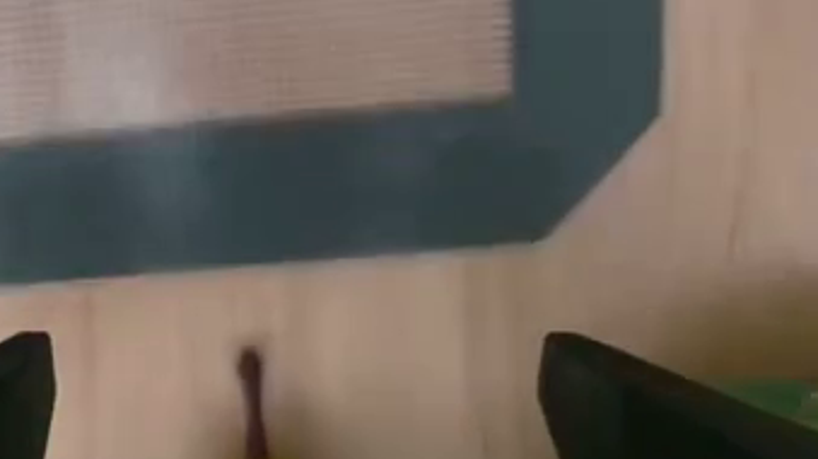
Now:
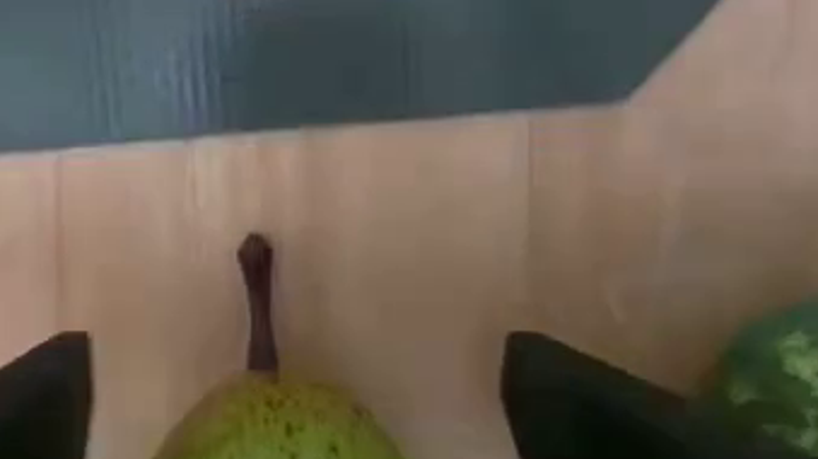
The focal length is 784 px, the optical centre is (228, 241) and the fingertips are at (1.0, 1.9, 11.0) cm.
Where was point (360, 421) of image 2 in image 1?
out of view
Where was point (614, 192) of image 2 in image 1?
[533, 310]
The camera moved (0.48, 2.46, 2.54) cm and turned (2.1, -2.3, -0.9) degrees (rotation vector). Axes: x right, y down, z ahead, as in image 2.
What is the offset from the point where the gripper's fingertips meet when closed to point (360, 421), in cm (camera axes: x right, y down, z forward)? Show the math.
Same point in image 1: out of view, so can't triangulate
Depth by eye ≈ 9.6 cm
Right of the camera = (x - centre x) · depth / focal length = (360 - 228) · 9.6 / 784 = 1.6 cm
Down from the camera = (y - centre y) · depth / focal length = (421 - 241) · 9.6 / 784 = 2.2 cm
From the fingertips = (right, down, depth) - fingertips = (1.6, 2.2, 9.6) - (1.0, 1.9, 11.0) = (0.6, 0.3, -1.4) cm
Between the fingers? yes
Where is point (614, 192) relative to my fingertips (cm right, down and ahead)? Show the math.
Same point in image 1: (533, 310)
Lens distortion: small
Without the rotation = (533, 310) rotated by (-2.1, 2.3, 0.9) degrees = (570, 346)
Shift in y = 346 - 192 = 154 px
Pixels from centre = 346 - 241 = 105 px
Depth = (focal length · move down - pixels from centre · move ahead) / shift = (784 · 2.46 - 105 · 2.54) / 154 = (1928.64 - 266.7) / 154 = 1661.94 / 154 = 10.8 cm
Right of the camera = (x - centre x) · depth / focal length = (614 - 228) · 10.8 / 784 = 5.3 cm
Down from the camera = (y - centre y) · depth / focal length = (192 - 241) · 10.8 / 784 = -0.7 cm
From the fingertips = (right, down, depth) - fingertips = (5.3, -0.7, 10.8) - (1.0, 1.9, 11.0) = (4.3, -2.6, -0.2) cm
Between the fingers? no
